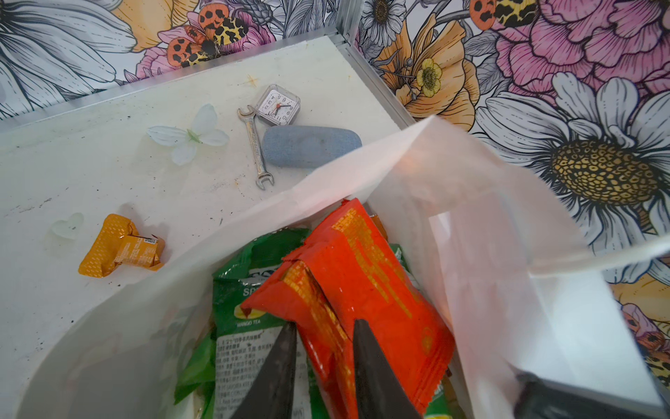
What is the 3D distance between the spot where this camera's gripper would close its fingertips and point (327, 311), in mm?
11

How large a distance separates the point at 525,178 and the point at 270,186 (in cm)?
32.5

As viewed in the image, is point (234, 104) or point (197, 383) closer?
point (197, 383)

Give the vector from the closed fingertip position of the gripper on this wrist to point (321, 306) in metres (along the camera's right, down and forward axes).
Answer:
(-0.001, -0.008, 0.009)

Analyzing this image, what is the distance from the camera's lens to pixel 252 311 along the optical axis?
0.402ft

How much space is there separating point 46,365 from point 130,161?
35.9 cm

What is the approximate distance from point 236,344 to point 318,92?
0.427 metres

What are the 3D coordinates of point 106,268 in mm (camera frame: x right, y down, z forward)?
(-261, 74, 279)

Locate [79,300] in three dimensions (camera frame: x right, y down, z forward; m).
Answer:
(-0.289, 0.108, 0.275)

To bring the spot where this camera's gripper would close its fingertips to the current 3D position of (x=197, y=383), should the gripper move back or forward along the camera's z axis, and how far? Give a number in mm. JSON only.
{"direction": "forward", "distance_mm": 33}

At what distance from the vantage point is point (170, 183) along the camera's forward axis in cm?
34.2

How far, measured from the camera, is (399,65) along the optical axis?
1.662 feet

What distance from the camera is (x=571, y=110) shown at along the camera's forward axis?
1.024 ft

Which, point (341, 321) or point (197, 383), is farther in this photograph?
point (197, 383)

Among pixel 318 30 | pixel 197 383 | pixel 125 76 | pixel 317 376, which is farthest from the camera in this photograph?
pixel 318 30

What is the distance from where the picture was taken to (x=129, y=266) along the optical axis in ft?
0.970

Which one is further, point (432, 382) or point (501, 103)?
point (501, 103)

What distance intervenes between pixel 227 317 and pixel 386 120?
1.384ft

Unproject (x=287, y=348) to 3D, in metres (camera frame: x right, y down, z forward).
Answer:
(-0.013, 0.045, 0.078)

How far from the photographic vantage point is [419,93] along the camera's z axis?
1.614ft

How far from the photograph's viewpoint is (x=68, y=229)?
0.981 ft

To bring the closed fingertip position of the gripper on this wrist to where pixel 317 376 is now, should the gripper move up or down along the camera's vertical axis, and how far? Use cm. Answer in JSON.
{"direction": "down", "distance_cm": 1.7}

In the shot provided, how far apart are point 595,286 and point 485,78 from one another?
0.410 m

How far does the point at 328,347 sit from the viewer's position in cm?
9.8

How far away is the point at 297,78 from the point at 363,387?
0.477m

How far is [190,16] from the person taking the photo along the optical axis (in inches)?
15.13

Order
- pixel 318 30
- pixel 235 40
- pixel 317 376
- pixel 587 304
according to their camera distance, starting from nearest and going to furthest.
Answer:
pixel 587 304
pixel 317 376
pixel 235 40
pixel 318 30
